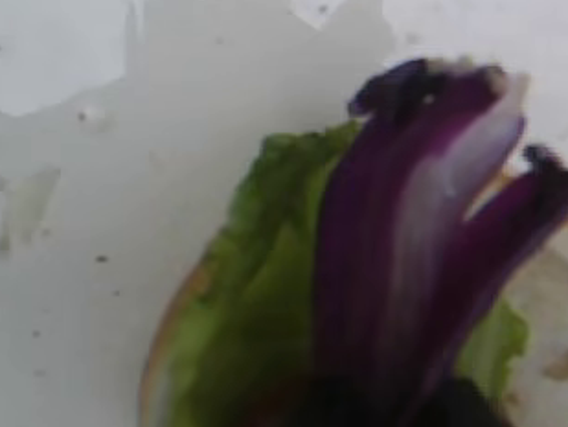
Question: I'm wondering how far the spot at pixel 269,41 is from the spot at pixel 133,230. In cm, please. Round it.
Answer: 4 centimeters

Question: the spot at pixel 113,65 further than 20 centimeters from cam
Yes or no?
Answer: no

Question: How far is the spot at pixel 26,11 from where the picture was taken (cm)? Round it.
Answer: The spot at pixel 26,11 sits about 14 centimeters away.

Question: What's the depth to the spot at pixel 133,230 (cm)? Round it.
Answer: Somewhere near 16 centimeters.

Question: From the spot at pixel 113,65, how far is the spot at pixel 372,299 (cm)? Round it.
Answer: It's about 6 centimeters.

